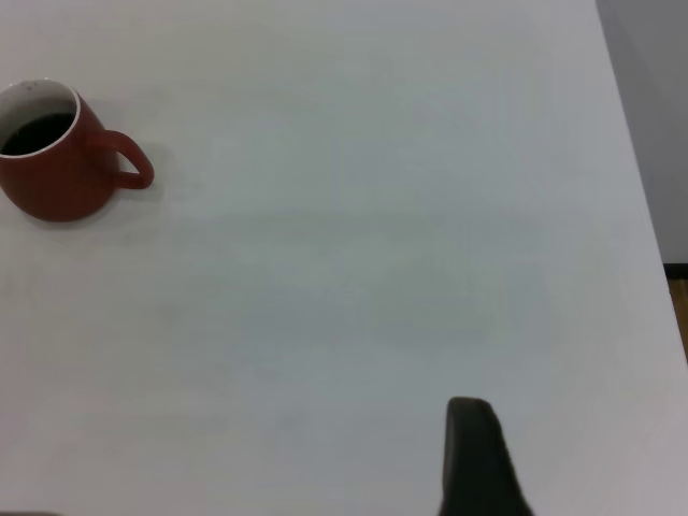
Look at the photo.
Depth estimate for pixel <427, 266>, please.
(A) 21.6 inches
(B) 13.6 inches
(A)
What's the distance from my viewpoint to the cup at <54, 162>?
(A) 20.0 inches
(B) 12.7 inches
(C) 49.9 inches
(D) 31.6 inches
(A)
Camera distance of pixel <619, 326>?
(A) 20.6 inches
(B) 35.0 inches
(A)
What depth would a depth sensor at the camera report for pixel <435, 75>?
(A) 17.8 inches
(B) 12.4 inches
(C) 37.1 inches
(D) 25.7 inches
(D)
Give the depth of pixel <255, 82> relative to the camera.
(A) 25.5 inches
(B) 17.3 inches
(A)
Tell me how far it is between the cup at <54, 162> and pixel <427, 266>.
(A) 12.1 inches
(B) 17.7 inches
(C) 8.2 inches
(A)
